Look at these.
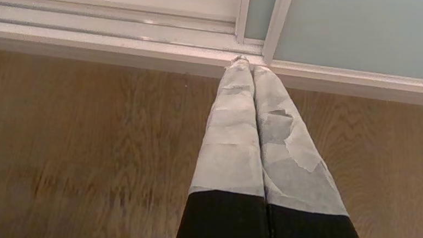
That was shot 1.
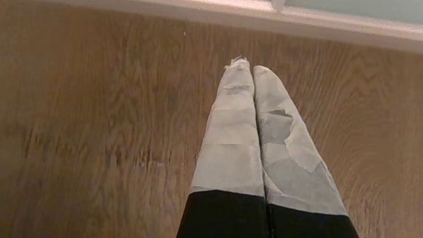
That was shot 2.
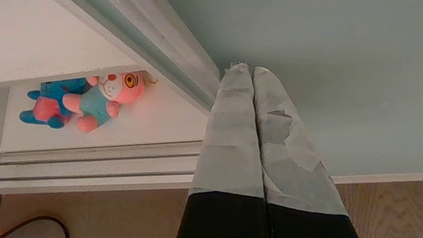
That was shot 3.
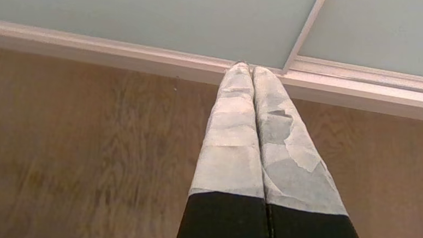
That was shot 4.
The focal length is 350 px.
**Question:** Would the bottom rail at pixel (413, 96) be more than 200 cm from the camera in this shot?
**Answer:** No.

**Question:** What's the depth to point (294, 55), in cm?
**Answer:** Approx. 67.4 cm.

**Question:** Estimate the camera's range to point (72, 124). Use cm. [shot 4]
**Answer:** Approx. 74.9 cm.

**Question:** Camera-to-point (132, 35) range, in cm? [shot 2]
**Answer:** Approx. 68.1 cm.

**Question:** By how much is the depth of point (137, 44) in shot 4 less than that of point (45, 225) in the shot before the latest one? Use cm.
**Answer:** 23.2 cm.

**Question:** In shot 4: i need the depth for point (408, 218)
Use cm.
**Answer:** Approx. 74.3 cm.

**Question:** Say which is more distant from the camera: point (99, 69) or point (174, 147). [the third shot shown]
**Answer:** Point (174, 147).

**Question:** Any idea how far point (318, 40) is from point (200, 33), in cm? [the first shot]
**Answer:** Approx. 24.8 cm.

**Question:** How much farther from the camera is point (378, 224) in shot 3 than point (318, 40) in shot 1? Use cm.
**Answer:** 16.6 cm.

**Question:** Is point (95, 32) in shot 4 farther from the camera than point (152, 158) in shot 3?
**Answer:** No.

